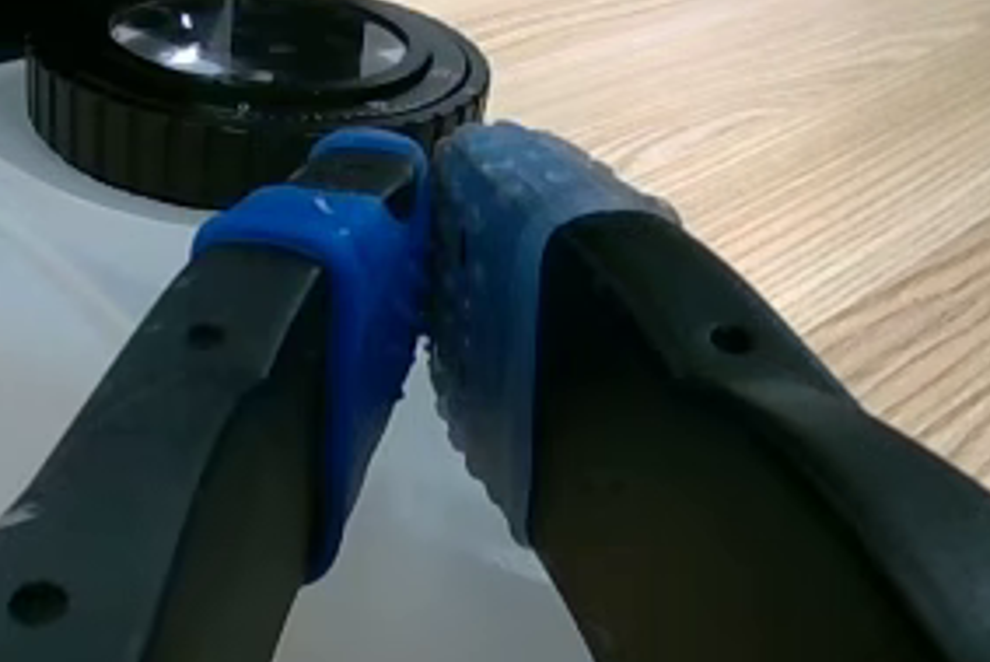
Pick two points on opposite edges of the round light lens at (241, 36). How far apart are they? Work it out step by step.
Actual size ≈ 4.1 cm
Endpoints: (109, 27), (403, 47)
Size in pixels = √((403 - 109)² + (47 - 27)²) = 295 px
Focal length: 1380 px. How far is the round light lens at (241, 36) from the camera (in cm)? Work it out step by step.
Depth = focal length × actual size / size in pixels = 1380 × 4.1 / 295 = 19.2 cm
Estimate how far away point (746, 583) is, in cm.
8.2
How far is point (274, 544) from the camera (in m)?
0.096
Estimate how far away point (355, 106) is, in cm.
17.4
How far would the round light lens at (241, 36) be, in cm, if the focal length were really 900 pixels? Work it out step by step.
Depth = focal length × actual size / size in pixels = 900 × 4.1 / 295 = 12.5 cm
